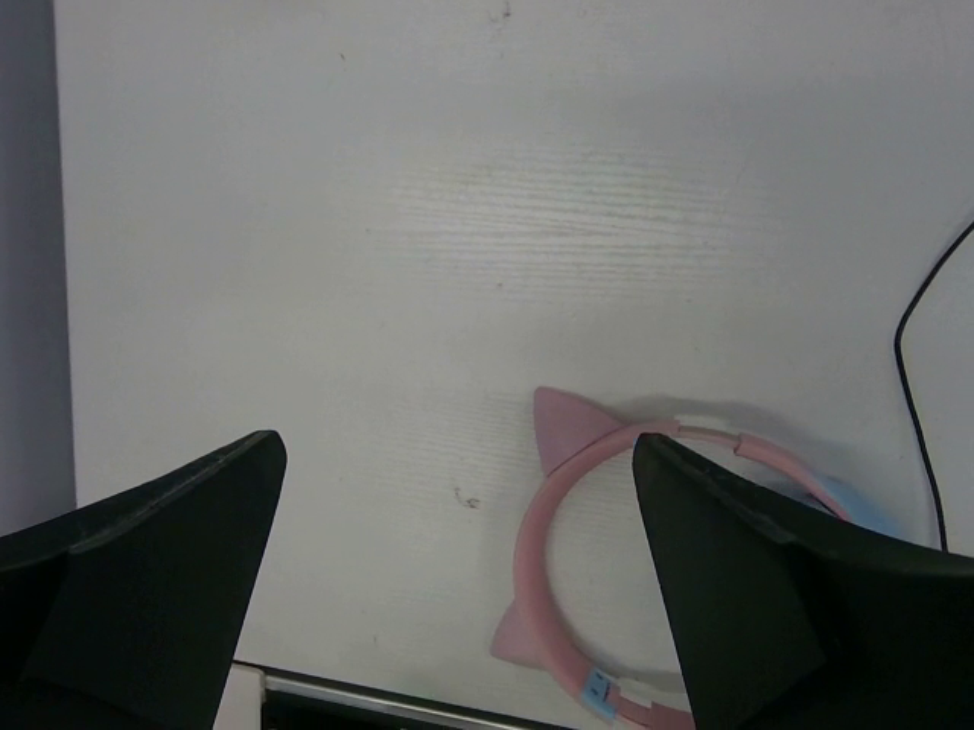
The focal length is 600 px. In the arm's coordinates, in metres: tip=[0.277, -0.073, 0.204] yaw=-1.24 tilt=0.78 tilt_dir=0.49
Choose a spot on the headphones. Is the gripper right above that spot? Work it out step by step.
Headphones: at (568, 429)
Where the gripper would land: (526, 365)
Gap right in the picture ≈ 0.024 m
Gap up in the picture ≈ -0.037 m
Picture right, in the arm's axes = (cos(yaw), sin(yaw)) = (cos(-1.24), sin(-1.24)) = (0.325, -0.946)
Picture up, in the arm's axes = (-sin(yaw), cos(yaw)) = (0.946, 0.325)
Move = gap right × picture right + gap up × picture up = 0.024 × (0.325, -0.946) + (-0.037) × (0.946, 0.325) = (-0.027, -0.035) m
Goal = tip + move = (0.277, -0.073) + (-0.027, -0.035) = (0.250, -0.108) m
Distance to move = √((-0.027)² + (-0.035)²) = 0.044 m
Lined up (within 0.02 m)? 0.044 ≥ 0.02, so no
